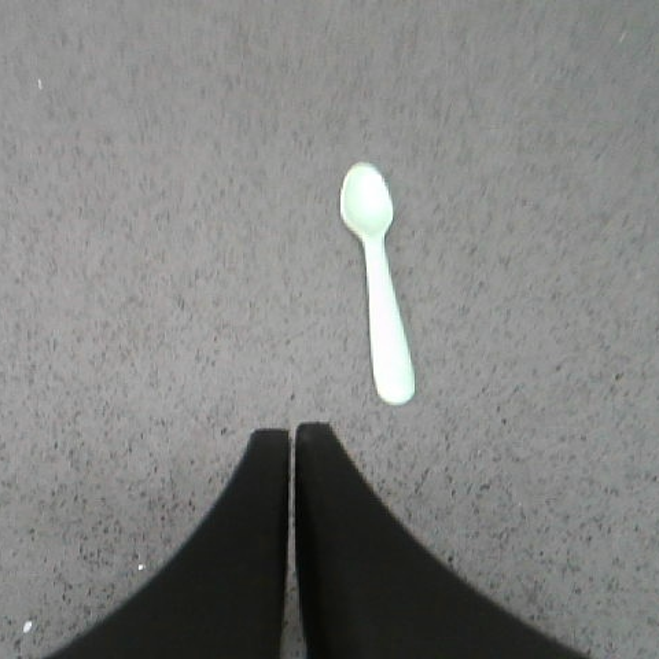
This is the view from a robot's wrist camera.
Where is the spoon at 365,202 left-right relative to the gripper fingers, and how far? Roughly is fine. right by 53 millimetres
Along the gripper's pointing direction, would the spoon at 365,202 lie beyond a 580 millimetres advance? no
